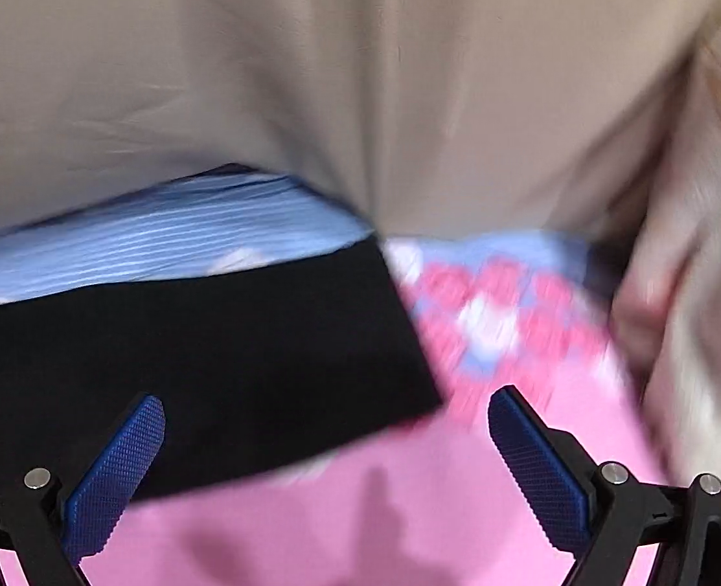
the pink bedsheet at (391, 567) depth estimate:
146 millimeters
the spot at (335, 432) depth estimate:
185 millimeters
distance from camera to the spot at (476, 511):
165 millimeters
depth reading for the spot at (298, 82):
171 millimeters
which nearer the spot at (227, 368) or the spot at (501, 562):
The spot at (501, 562)
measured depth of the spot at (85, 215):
246 millimeters
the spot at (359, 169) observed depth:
215 millimeters
